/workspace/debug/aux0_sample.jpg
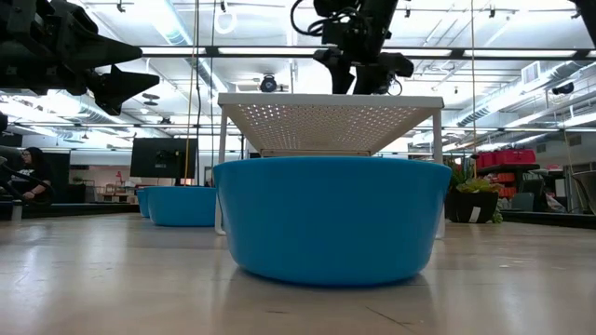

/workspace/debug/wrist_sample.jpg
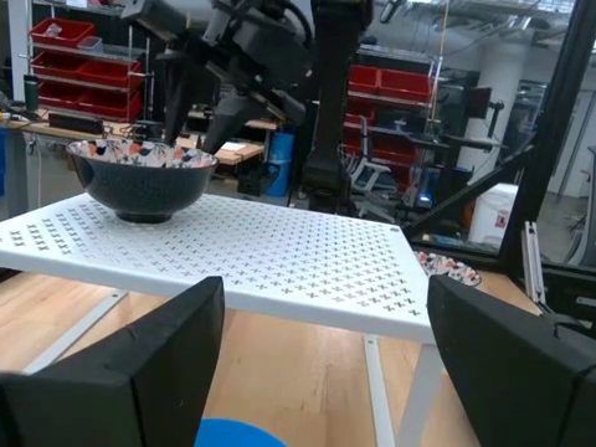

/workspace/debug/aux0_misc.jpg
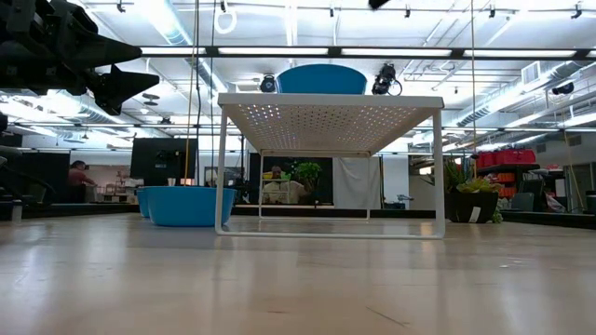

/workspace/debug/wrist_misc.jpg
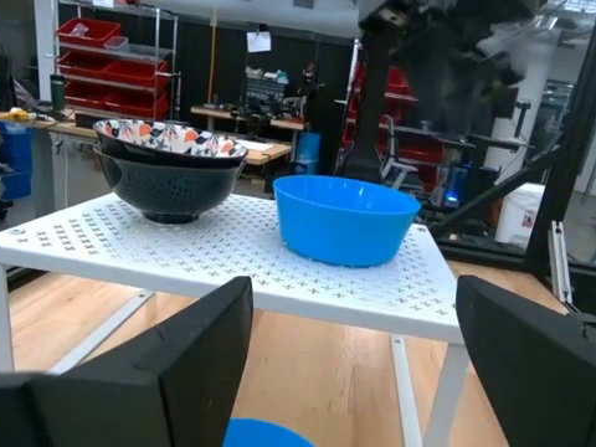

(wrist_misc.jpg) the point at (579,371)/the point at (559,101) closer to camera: point at (579,371)
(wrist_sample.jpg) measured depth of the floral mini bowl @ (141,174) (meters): 0.3
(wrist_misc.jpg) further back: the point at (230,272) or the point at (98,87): point at (98,87)
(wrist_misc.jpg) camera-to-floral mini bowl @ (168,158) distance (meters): 0.3
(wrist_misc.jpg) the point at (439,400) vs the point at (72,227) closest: point at (439,400)
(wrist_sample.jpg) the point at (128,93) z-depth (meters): 3.5
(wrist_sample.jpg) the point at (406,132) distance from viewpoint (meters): 3.5
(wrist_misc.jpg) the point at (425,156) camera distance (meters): 3.4
